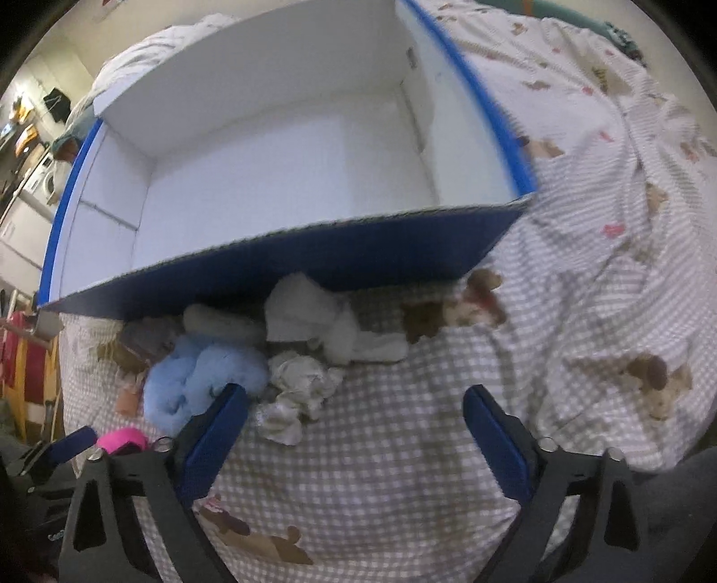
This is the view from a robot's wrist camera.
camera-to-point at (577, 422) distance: 117 millimeters
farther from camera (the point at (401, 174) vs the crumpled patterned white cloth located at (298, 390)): the point at (401, 174)
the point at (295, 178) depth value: 214 millimeters
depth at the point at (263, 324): 181 millimeters
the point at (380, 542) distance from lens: 112 millimeters
